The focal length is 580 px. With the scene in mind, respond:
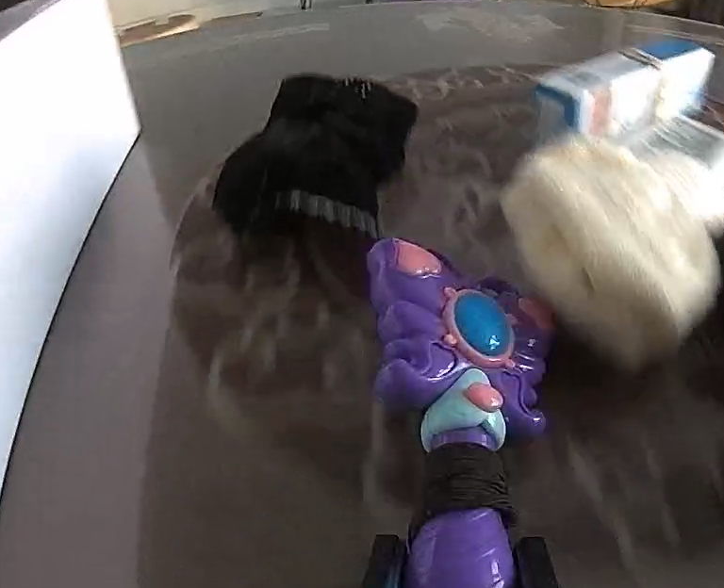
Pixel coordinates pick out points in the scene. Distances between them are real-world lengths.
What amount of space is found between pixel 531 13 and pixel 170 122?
365 millimetres

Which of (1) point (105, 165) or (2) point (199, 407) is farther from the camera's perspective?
(1) point (105, 165)

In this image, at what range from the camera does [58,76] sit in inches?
9.74

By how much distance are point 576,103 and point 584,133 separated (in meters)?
0.017

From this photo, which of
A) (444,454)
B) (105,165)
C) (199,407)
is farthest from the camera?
(105,165)

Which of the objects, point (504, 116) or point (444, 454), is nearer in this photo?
point (444, 454)

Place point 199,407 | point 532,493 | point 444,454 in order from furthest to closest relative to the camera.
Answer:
point 199,407 → point 532,493 → point 444,454

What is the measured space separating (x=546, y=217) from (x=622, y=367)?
60mm

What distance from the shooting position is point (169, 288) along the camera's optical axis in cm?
23.9

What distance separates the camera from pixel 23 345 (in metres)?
0.207

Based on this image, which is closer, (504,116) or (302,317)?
(302,317)

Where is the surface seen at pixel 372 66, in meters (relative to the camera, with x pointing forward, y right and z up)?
(0.413, 0.003, 0.171)

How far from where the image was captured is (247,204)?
220 millimetres

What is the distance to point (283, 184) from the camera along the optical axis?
220mm

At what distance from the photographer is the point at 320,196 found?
0.735 feet

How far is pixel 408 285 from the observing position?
0.511 ft

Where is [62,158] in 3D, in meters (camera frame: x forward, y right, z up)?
(0.255, -0.147, 0.072)

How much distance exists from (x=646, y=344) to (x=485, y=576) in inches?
4.10

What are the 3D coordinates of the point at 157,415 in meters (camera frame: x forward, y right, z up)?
(0.189, -0.071, -0.039)

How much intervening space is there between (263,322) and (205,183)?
4.77 inches

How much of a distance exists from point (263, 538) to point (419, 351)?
0.069 m

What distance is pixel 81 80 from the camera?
0.276 meters

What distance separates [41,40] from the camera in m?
0.224
